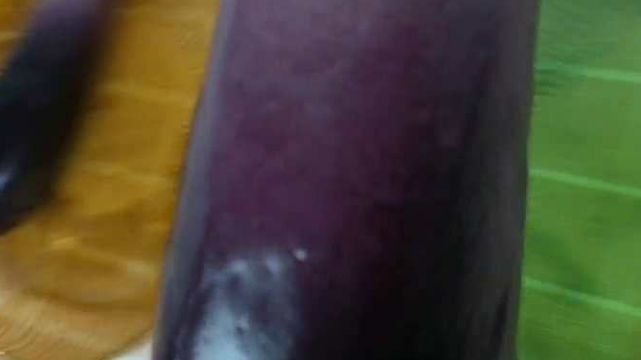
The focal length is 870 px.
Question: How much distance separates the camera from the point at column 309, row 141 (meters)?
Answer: The camera is 0.084 m from the point at column 309, row 141.

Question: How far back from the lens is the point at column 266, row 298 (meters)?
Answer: I'd say 0.084 m.

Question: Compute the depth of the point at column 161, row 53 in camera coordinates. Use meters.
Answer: I'd say 0.404 m.

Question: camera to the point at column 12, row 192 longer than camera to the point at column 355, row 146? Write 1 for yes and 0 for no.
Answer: 1

